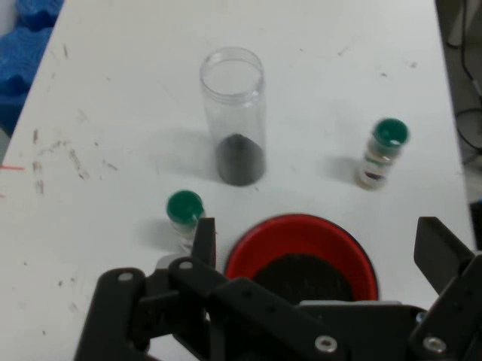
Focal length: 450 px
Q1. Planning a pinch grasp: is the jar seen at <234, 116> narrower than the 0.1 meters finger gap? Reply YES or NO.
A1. YES.

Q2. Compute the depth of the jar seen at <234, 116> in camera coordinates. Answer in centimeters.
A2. Approximately 44.3 centimeters.

